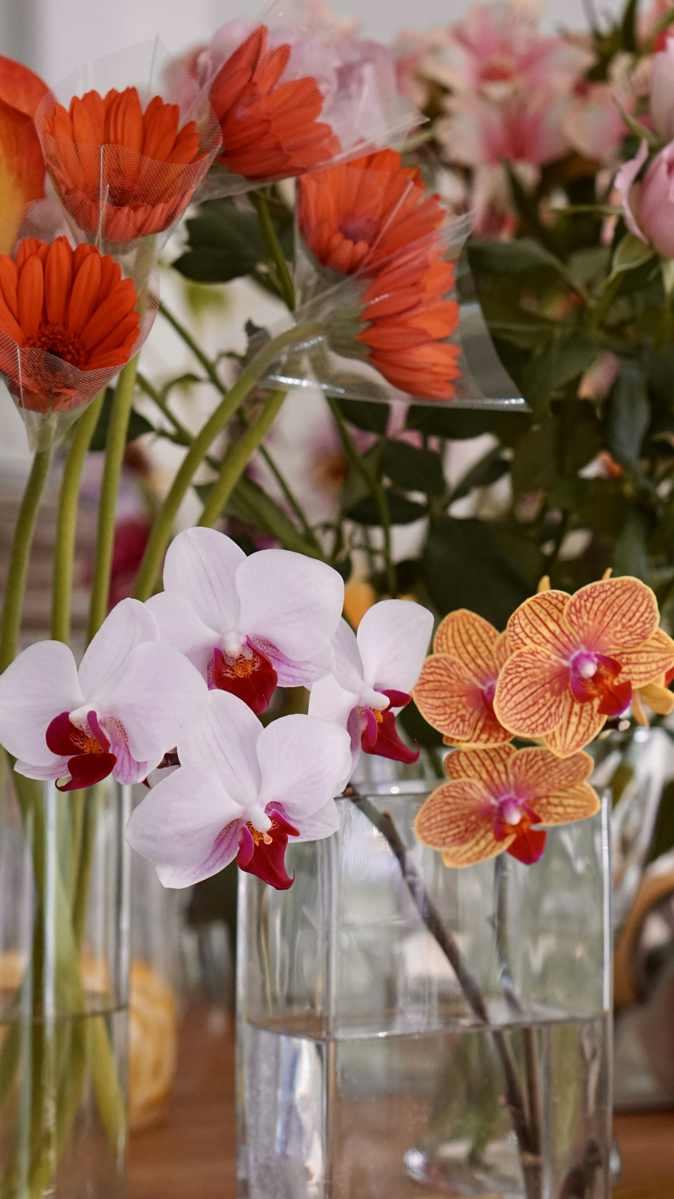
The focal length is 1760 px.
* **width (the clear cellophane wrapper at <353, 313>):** 9.2 cm
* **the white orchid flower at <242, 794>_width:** 8.7 cm
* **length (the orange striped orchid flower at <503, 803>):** 7.5 cm
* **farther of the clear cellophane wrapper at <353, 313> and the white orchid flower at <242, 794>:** the clear cellophane wrapper
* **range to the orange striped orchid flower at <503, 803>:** 73.7 cm
